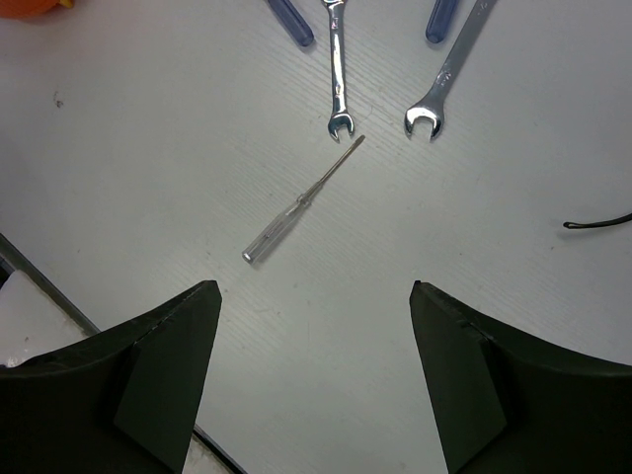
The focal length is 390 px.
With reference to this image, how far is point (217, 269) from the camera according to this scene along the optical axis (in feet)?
1.073

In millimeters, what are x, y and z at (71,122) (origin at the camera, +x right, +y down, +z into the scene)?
(-228, -106, 364)

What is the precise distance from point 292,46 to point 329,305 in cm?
21.4

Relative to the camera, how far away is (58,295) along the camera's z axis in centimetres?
36.2

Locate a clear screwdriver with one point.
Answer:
[295, 205]

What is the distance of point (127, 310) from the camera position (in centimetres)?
34.3

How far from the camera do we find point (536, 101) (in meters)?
0.280

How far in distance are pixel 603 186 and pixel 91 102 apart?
43.0cm

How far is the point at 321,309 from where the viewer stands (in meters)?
0.308

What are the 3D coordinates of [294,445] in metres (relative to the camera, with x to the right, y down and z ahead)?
(-0.014, 0.168, 0.308)

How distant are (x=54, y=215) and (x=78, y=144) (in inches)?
2.78

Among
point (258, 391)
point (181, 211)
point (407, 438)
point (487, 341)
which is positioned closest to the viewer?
point (487, 341)

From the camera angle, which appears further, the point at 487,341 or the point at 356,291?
the point at 356,291

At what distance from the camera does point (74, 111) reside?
363 millimetres

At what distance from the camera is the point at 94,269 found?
0.352 m

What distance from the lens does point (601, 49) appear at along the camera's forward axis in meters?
0.273

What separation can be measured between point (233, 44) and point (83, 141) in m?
0.167

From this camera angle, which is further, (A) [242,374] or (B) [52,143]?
(B) [52,143]
